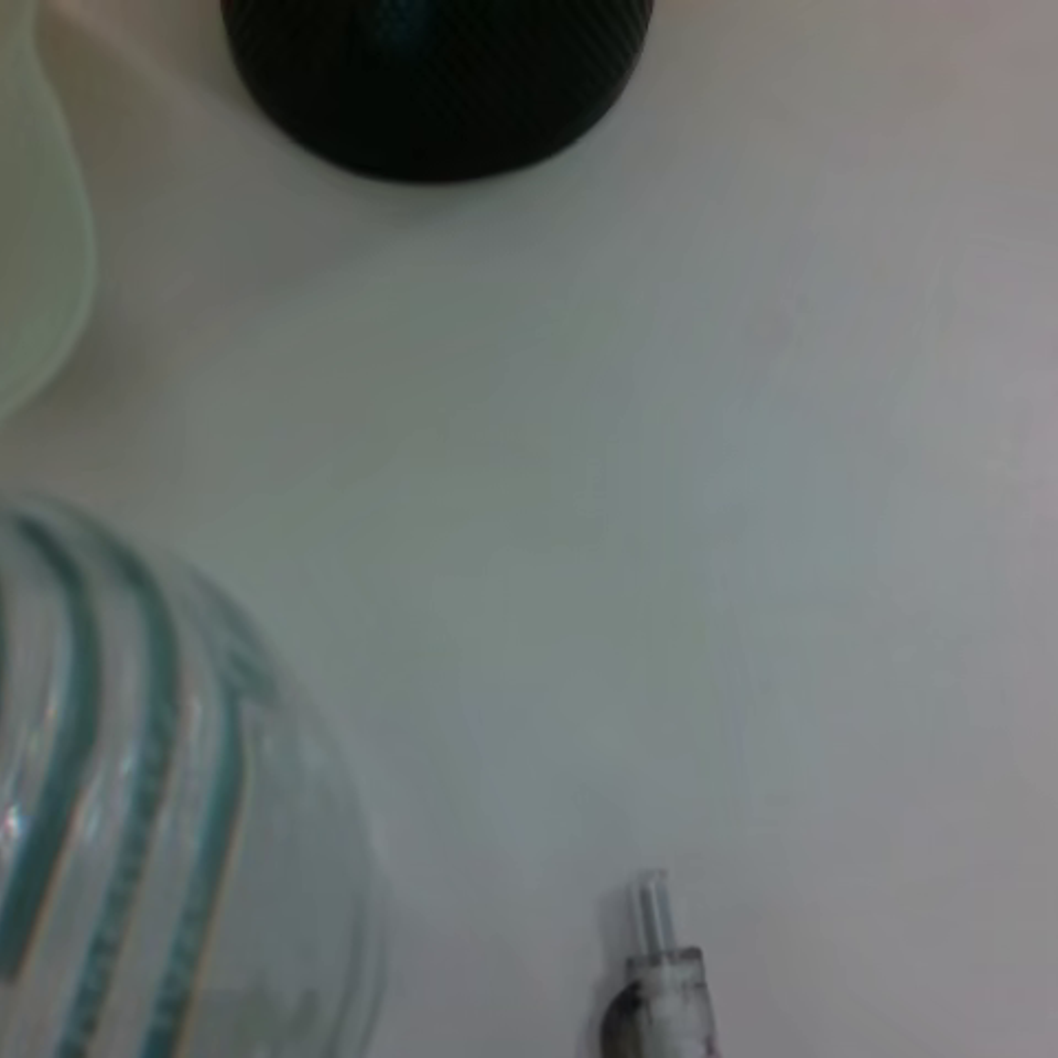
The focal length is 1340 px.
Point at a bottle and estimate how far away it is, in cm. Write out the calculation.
Location: (402, 89)
Edges: (250, 90), (622, 90)
Size in pixels = 622 - 250 = 372 px
Physical size ~ 6.7 cm
Distance = focal length * physical size / size in pixels = 1340 * 6.7 / 372 = 24.1 cm
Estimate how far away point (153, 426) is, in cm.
22.7
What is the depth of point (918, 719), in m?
0.210
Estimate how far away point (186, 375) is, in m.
0.230
